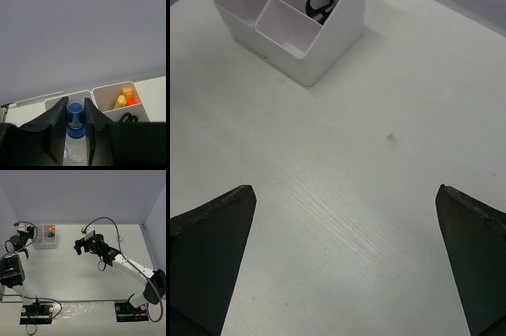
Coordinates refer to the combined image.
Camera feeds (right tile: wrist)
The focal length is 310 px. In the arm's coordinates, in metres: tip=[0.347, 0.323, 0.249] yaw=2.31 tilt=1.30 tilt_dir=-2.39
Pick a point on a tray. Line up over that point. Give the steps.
Tray: pixel (327, 52)
Spot straight below the gripper: (355, 254)
Offset right in the picture ≈ -0.034 m
Offset up in the picture ≈ 0.271 m
Picture right, in the arm's axes = (cos(yaw), sin(yaw)) = (cos(2.31), sin(2.31)) = (-0.674, 0.739)
Picture up, in the arm's axes = (-sin(yaw), cos(yaw)) = (-0.739, -0.674)
Move = offset right × picture right + offset up × picture up = -0.034 × (-0.674, 0.739) + 0.271 × (-0.739, -0.674) = (-0.177, -0.208) m
Goal = tip + move = (0.347, 0.323) + (-0.177, -0.208) = (0.170, 0.115) m
Distance to move = √((-0.177)² + (-0.208)²) = 0.273 m
Lined up already (within 0.02 m)? 0.273 ≥ 0.02, so no
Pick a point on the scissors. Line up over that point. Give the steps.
Scissors: pixel (320, 4)
Spot straight below the gripper: (355, 254)
Offset right in the picture ≈ -0.042 m
Offset up in the picture ≈ 0.325 m
Picture right, in the arm's axes = (cos(yaw), sin(yaw)) = (cos(2.31), sin(2.31)) = (-0.674, 0.739)
Picture up, in the arm's axes = (-sin(yaw), cos(yaw)) = (-0.739, -0.674)
Move = offset right × picture right + offset up × picture up = -0.042 × (-0.674, 0.739) + 0.325 × (-0.739, -0.674) = (-0.212, -0.250) m
Goal = tip + move = (0.347, 0.323) + (-0.212, -0.250) = (0.135, 0.073) m
Distance to move = √((-0.212)² + (-0.250)²) = 0.328 m
Lined up already (within 0.02 m)? 0.328 ≥ 0.02, so no
